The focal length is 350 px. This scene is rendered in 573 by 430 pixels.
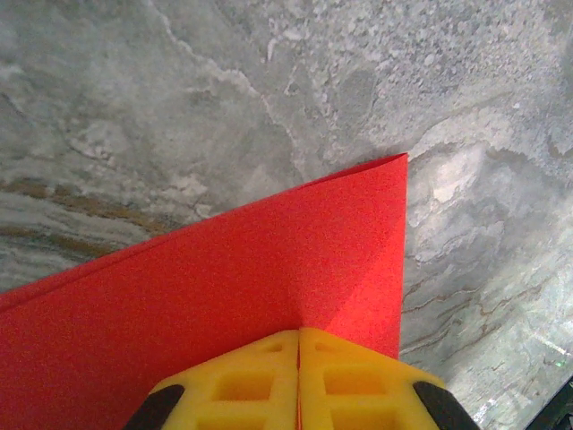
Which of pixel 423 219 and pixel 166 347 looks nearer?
pixel 166 347

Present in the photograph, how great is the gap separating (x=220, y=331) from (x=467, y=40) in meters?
0.092

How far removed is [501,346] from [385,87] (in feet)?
0.581

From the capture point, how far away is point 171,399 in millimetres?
60

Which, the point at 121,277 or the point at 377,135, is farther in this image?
the point at 377,135

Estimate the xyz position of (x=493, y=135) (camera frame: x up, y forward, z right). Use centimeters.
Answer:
(2.5, 11.0, 6.4)

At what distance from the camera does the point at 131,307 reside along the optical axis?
6.3 centimetres

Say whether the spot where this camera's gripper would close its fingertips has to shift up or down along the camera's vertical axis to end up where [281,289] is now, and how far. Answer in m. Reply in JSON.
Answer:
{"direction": "up", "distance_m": 0.018}

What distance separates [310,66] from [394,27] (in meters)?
0.023

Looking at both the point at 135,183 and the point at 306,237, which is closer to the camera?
the point at 135,183

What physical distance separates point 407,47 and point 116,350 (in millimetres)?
87

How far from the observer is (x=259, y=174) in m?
0.069

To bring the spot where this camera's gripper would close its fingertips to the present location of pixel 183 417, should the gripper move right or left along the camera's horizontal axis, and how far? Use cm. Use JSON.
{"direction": "left", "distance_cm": 1.8}

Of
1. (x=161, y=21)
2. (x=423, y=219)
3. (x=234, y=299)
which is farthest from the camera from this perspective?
(x=423, y=219)

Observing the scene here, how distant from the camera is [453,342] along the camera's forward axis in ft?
0.498

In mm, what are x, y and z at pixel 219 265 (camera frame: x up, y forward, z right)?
(-10, 70, -14)

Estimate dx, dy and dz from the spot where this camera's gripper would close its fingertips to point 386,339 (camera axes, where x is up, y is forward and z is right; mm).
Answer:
(-5, 21, 30)

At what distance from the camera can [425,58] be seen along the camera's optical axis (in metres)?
0.083

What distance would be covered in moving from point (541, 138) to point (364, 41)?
9.7 cm

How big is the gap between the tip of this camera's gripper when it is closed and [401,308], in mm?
40

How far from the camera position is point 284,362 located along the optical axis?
0.233 ft

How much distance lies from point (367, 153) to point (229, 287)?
44 mm

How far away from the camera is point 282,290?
8.1 centimetres

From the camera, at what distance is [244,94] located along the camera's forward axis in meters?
0.062

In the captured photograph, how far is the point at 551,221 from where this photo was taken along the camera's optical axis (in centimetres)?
16.4

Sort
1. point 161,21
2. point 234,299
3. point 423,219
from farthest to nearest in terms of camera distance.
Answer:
point 423,219
point 234,299
point 161,21

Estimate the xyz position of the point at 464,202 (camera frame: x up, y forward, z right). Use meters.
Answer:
(0.004, 0.115, 0.057)
